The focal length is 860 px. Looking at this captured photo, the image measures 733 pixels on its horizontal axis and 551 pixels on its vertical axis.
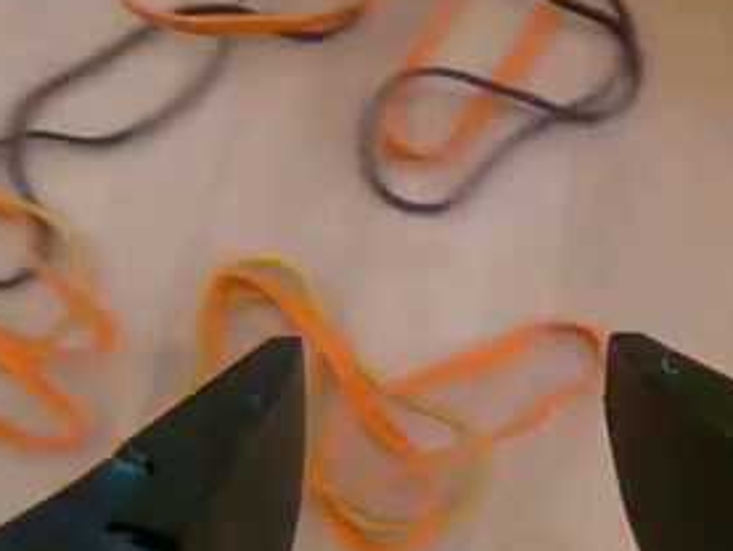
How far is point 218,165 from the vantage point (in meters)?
0.23

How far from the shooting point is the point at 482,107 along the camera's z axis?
9.14 inches

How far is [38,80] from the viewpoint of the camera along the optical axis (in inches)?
8.97

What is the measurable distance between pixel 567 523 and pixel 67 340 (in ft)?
0.43

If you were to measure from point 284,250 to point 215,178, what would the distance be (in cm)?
2.6

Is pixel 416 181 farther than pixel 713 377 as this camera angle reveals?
Yes

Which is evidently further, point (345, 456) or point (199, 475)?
point (345, 456)

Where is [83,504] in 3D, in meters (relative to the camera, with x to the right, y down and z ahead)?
(-0.021, 0.017, 0.065)

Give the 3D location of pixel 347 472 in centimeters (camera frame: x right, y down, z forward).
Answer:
(-0.5, 4.8, 21.2)

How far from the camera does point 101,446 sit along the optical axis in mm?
210

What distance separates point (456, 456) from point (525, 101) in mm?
95

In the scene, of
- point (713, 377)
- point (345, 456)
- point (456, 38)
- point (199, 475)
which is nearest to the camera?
point (199, 475)

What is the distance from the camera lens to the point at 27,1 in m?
0.23

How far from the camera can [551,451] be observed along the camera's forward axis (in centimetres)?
21.5

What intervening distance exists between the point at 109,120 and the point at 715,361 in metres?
0.17

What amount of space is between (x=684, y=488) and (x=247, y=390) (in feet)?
0.15

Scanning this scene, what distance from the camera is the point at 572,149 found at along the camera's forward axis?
0.23m

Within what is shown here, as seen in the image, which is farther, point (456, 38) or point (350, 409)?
point (456, 38)

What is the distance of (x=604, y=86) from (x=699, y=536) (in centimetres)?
17.3

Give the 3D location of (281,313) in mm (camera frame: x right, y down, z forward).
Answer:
(-21, 9, 218)

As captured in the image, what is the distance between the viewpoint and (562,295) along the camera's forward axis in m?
0.22

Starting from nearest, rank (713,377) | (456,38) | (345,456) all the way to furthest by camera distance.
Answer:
(713,377) < (345,456) < (456,38)

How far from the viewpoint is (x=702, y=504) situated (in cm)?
8.2
